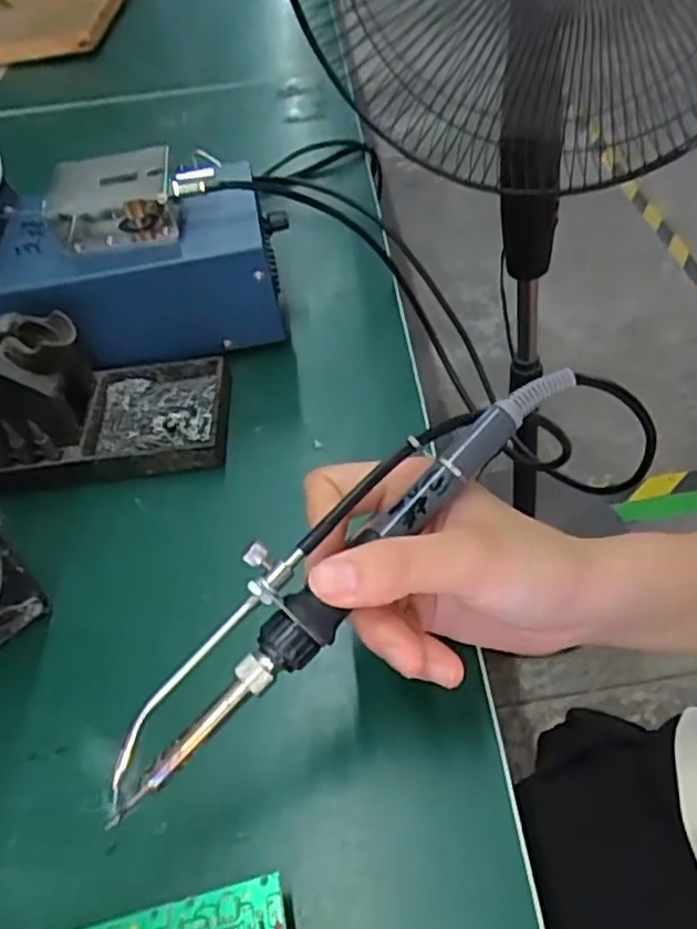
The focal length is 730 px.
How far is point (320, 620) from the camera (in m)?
0.231
